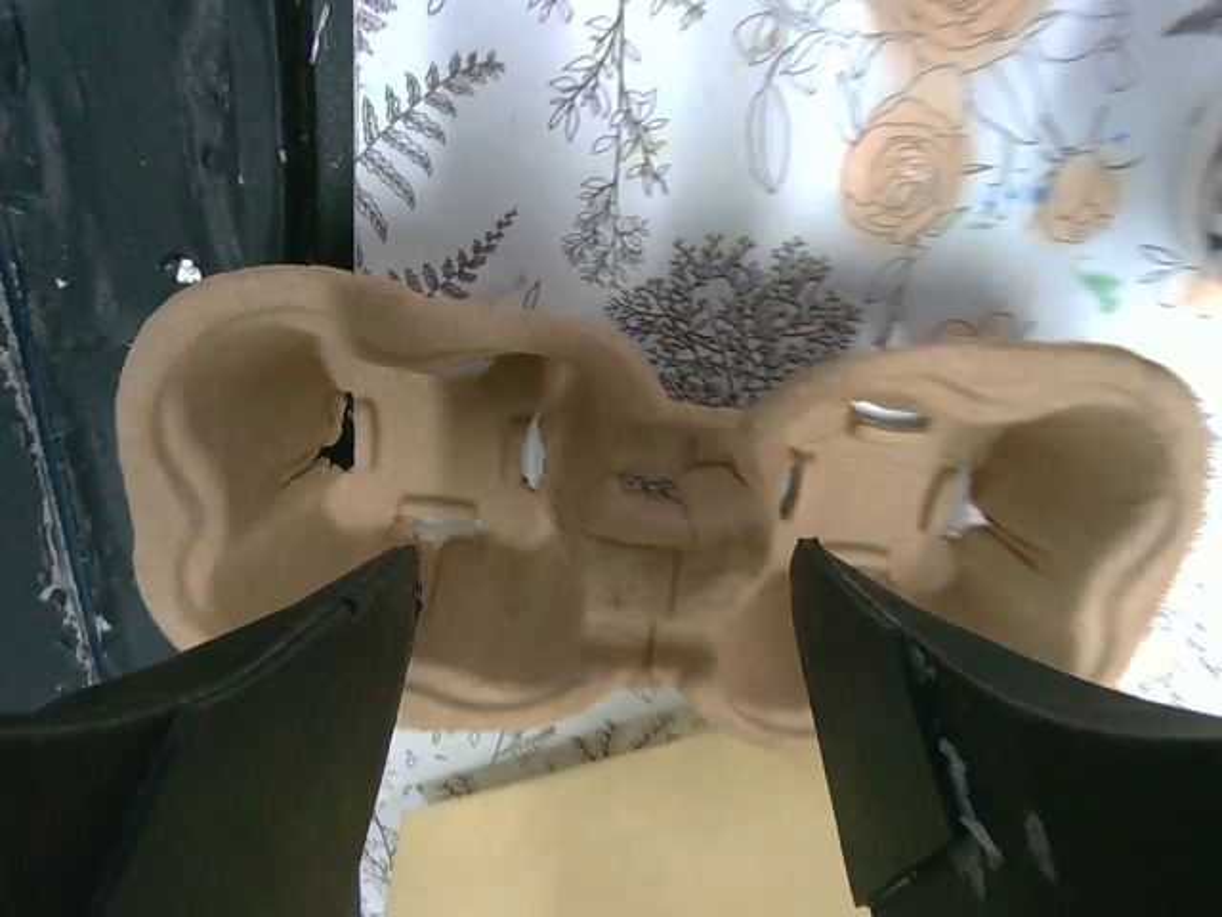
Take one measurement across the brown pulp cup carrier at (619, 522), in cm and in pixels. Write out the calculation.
Physical span ≈ 21.1 cm
Opposite edges: (123, 473), (1170, 577)
Span in the image = √((1170 - 123)² + (577 - 473)²) = 1052 px
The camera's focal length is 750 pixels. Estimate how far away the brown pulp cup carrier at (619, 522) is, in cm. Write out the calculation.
Distance from the camera = focal length × physical span / span in the image = 750 × 21.1 / 1052 = 15.0 cm
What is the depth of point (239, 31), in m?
0.145
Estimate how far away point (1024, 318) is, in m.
0.175
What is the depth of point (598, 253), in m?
0.165
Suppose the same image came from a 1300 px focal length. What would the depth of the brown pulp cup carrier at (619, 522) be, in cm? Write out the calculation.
Distance from the camera = focal length × physical span / span in the image = 1300 × 21.1 / 1052 = 26.1 cm
